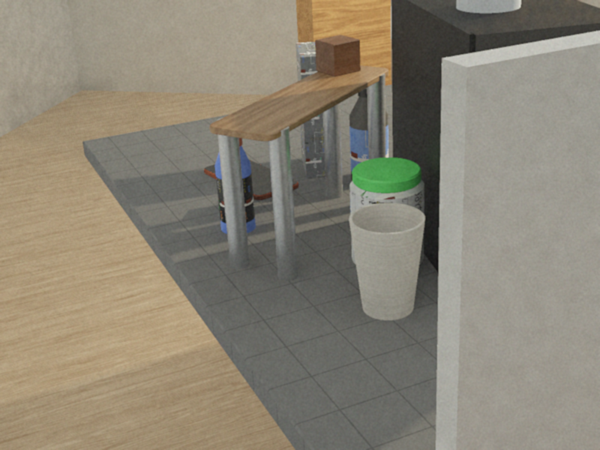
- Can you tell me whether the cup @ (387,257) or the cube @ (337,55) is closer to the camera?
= cup
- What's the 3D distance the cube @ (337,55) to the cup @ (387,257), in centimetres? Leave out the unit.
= 34.5
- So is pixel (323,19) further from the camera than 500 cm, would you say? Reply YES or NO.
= NO
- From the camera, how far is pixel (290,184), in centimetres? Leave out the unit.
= 95.8
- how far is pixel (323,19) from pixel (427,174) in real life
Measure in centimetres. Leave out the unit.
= 166.2
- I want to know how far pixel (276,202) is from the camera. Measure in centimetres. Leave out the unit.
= 96.5
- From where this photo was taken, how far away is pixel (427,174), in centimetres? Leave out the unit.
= 99.6
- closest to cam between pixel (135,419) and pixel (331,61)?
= pixel (331,61)
